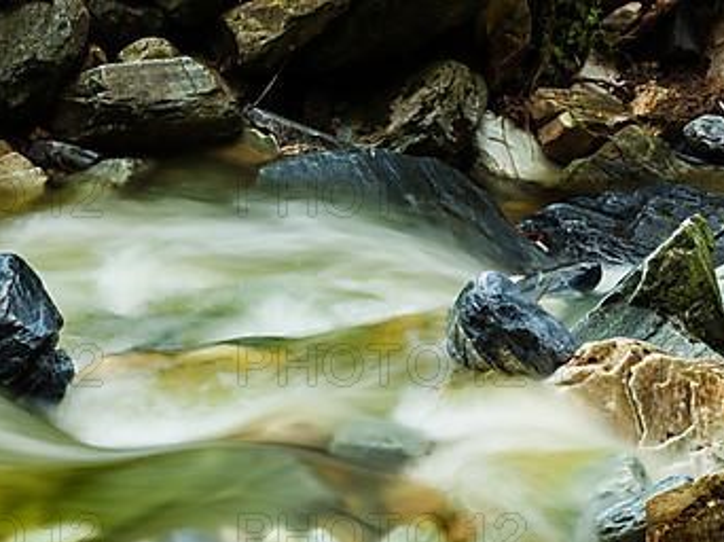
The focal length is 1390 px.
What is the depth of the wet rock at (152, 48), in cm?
860.9
